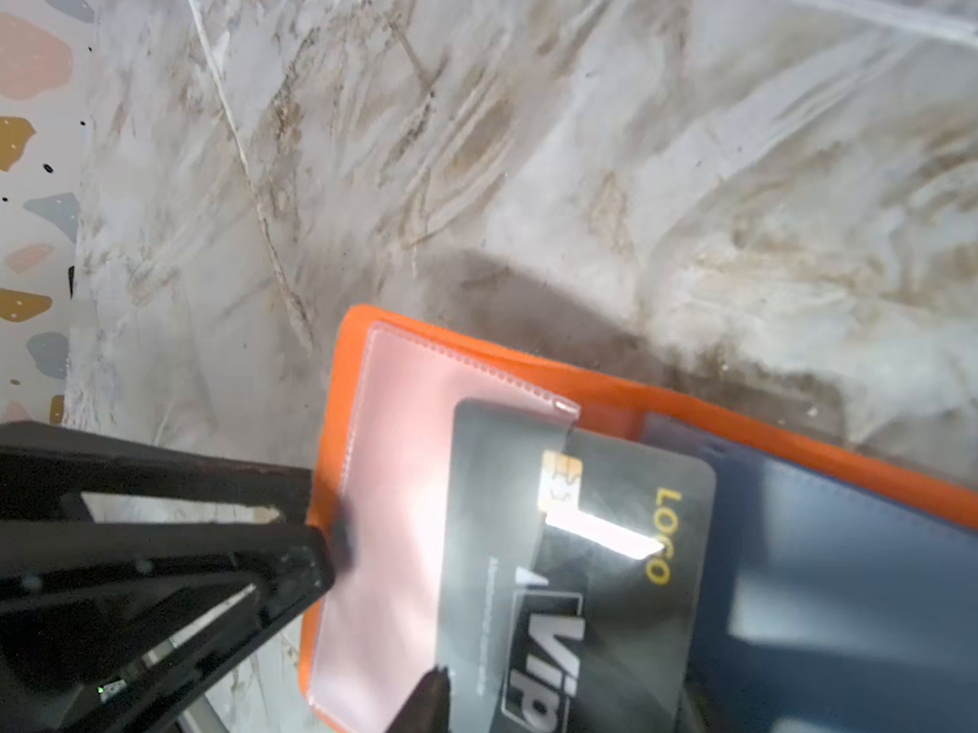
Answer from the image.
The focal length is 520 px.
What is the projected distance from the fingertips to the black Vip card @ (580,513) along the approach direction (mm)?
11 mm
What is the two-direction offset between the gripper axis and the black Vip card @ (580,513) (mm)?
right: 4 mm; up: 31 mm
